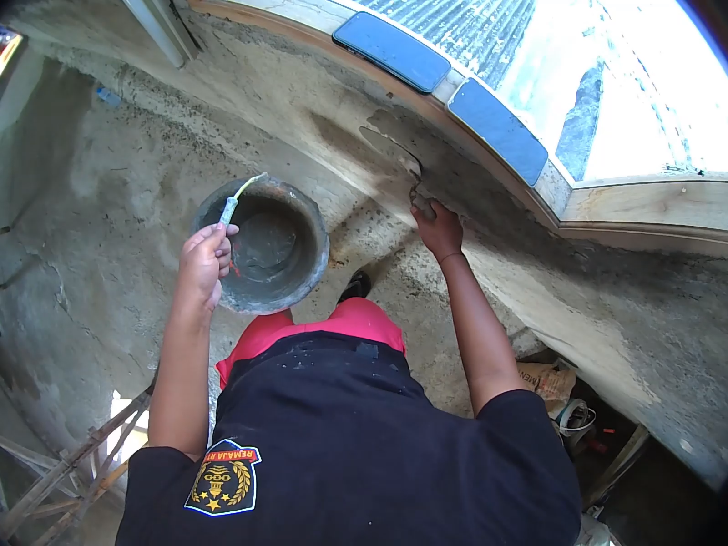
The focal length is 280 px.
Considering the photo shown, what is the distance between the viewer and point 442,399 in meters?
1.529

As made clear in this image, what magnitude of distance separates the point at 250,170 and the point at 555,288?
1.303 metres

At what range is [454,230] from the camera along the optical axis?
0.537 m

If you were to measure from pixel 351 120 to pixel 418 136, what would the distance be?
0.576 ft

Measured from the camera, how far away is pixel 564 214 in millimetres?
346

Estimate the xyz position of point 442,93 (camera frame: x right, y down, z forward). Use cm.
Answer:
(10.7, -23.5, 30.3)

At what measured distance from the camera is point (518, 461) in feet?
0.631

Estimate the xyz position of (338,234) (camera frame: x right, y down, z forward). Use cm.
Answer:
(-12.0, -18.2, 132.3)

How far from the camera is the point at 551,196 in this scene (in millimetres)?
344

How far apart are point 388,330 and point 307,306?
801 millimetres

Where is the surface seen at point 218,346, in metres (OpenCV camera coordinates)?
(-0.766, 0.389, 1.308)

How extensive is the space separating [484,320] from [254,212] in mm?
595

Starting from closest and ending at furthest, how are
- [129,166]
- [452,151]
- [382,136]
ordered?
[452,151] < [382,136] < [129,166]

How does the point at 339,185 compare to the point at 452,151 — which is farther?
the point at 339,185

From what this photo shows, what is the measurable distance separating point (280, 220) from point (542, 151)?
61.0cm

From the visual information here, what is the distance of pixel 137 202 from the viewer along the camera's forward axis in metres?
1.114

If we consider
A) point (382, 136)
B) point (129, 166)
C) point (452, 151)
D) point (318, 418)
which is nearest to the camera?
point (318, 418)

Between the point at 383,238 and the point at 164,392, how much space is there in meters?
1.151

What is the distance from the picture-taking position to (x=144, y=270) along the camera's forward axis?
1.170 metres

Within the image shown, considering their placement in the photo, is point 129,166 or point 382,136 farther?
point 129,166

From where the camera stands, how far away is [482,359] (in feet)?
1.330

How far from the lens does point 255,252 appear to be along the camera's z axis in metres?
0.694

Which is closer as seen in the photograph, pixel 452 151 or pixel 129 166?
pixel 452 151
